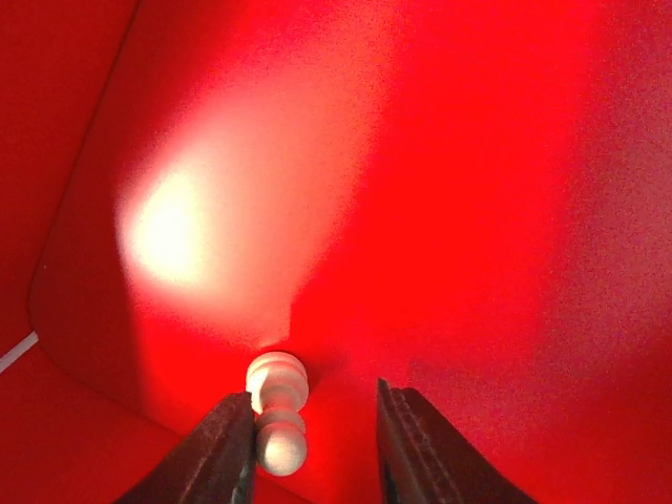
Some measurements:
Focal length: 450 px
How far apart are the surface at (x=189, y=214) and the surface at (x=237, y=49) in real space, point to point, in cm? approx. 3.7 centimeters
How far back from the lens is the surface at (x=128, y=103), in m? approx. 0.092 meters
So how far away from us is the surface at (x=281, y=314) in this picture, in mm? approx. 108 millimeters
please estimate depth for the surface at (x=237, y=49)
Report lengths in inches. approx. 3.5 inches
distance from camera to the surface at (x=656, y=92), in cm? approx. 8.8 centimeters
